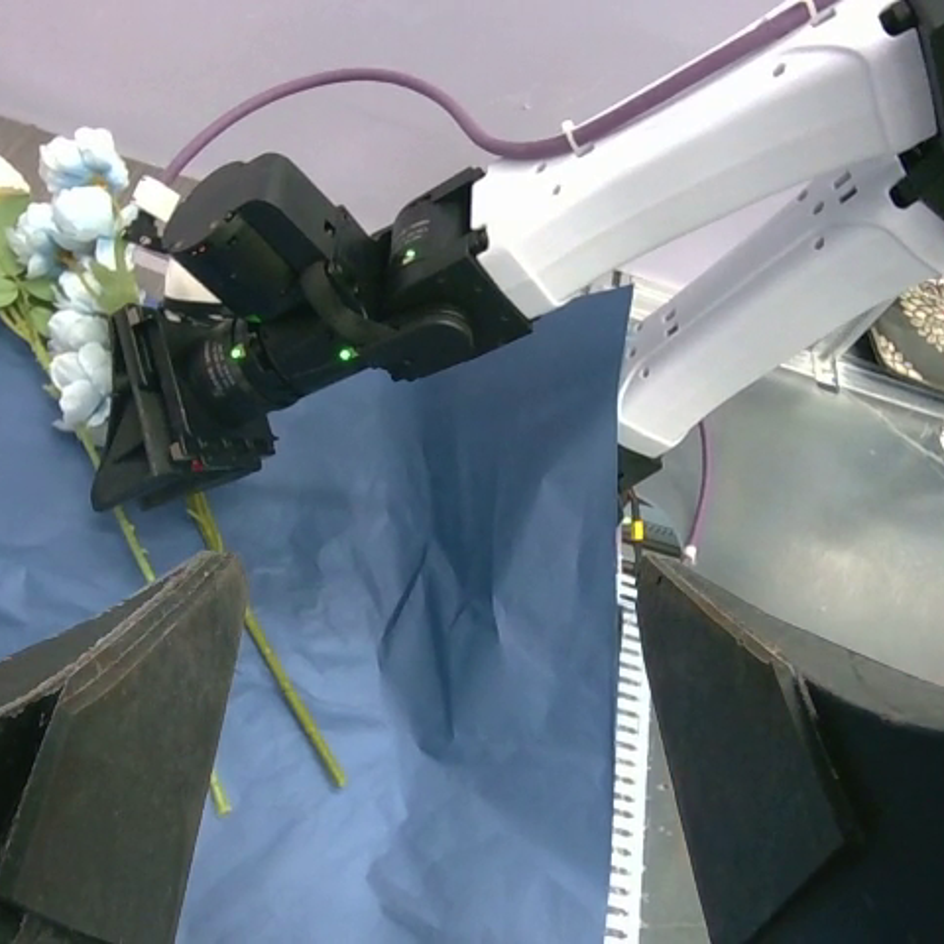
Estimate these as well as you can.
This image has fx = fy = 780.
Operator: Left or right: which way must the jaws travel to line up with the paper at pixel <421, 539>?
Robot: In this image, the paper at pixel <421, 539> sits on the gripper's left.
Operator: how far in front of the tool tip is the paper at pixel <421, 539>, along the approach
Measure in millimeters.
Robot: The forward offset of the paper at pixel <421, 539> from the gripper's fingertips along the tool axis is 219 mm.
